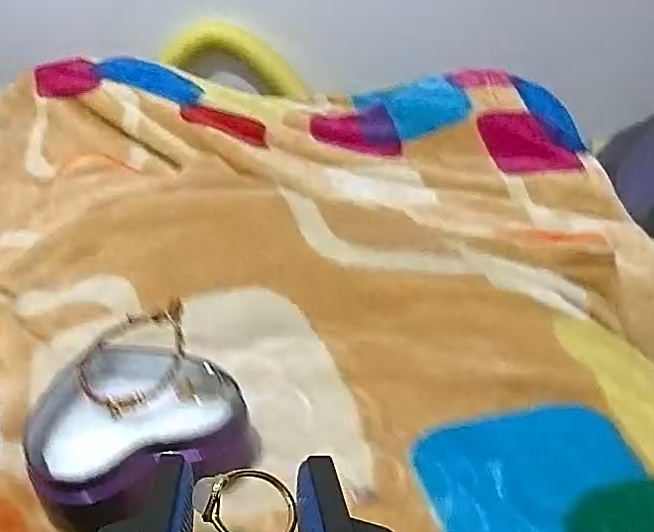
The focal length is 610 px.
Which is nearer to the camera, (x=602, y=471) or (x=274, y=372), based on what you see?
(x=602, y=471)

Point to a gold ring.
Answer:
[251,510]

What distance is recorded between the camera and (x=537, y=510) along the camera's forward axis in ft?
0.764

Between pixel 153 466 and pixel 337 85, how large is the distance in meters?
1.370

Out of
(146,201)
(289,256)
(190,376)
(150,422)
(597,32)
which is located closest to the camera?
(150,422)

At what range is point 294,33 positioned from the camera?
4.676ft

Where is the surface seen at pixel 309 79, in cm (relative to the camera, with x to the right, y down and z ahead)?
(-3.4, -46.7, 149.1)

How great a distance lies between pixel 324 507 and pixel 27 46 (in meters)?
1.711

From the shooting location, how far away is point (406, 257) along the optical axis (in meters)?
0.401

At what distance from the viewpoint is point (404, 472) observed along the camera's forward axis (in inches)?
10.21

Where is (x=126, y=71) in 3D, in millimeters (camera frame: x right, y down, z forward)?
(-263, -269, 772)

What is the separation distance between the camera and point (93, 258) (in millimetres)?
401

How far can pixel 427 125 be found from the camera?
2.435 ft

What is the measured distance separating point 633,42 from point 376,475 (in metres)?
1.476

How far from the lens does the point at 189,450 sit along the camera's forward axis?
9.50 inches

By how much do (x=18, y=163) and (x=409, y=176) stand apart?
1.485 ft

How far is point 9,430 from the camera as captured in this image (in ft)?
0.936

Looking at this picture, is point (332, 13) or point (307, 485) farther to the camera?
point (332, 13)
